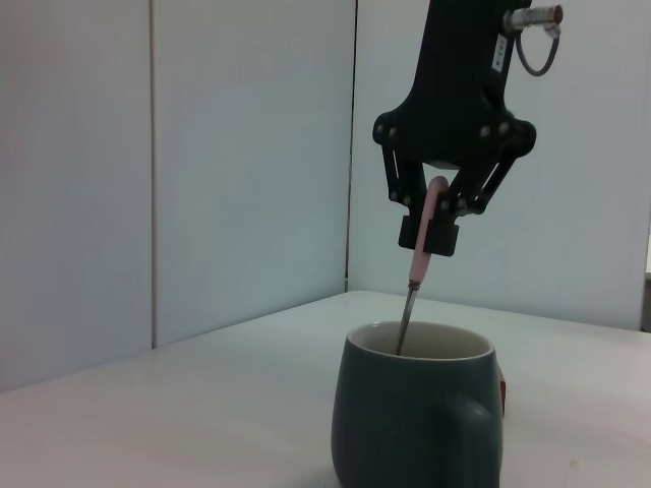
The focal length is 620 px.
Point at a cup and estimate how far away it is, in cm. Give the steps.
Pixel: (417, 417)
Edges: (335, 405), (500, 405)
Size in pixels = 500 - 335 = 165 px
Physical size ≈ 8.2 cm
Distance = focal length × physical size / size in pixels = 620 × 8.2 / 165 = 30.8 cm
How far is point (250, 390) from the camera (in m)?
0.503
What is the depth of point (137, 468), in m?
0.371
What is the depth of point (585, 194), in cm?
78.1
